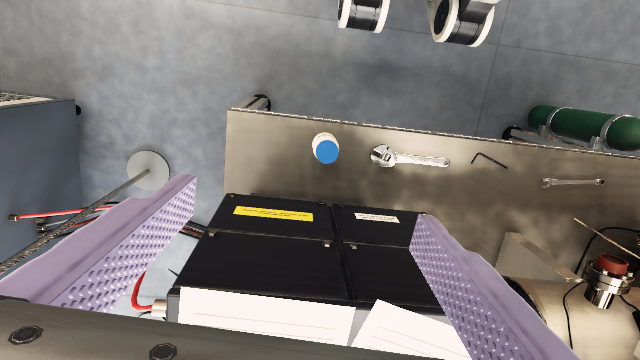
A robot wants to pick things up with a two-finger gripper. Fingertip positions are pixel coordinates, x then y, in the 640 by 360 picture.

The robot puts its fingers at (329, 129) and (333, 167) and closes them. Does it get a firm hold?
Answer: Yes

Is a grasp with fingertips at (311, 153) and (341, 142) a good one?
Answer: Yes

